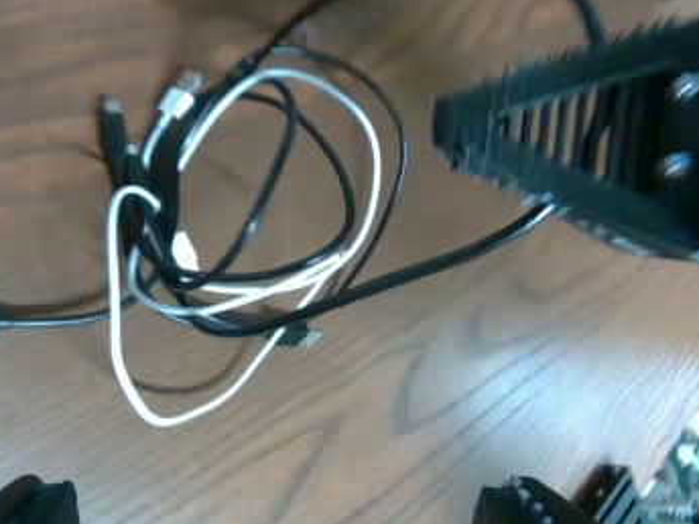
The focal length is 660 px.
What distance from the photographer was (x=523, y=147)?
191 mm

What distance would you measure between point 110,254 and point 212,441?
0.112 m

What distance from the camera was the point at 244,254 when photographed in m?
0.367

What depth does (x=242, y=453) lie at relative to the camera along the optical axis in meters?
0.354

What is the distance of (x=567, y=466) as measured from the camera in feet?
1.899

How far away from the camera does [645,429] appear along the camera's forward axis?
2.235 feet

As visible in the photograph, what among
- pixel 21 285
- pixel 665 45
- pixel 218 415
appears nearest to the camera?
pixel 665 45

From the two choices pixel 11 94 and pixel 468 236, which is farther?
pixel 468 236

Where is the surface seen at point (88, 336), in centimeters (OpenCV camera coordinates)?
(-12.4, 3.5, 30.1)

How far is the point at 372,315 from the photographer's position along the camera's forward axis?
0.432 metres

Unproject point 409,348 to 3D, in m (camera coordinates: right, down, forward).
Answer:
(0.039, 0.059, 0.454)

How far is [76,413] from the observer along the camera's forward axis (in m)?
0.293

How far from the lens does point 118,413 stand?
308 millimetres

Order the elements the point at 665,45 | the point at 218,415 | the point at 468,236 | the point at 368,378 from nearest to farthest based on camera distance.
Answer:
the point at 665,45, the point at 218,415, the point at 368,378, the point at 468,236

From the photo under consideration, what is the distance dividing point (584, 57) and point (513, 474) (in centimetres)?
40.5

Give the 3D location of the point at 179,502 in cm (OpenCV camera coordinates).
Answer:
(-8.6, 12.2, 32.5)

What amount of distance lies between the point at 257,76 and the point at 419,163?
145mm

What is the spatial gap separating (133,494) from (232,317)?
0.105 m

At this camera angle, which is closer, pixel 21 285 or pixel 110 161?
pixel 21 285

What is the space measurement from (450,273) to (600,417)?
0.244 m

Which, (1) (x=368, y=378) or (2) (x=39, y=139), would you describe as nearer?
(2) (x=39, y=139)

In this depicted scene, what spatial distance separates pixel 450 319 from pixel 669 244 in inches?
11.94

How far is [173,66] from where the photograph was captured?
347 mm
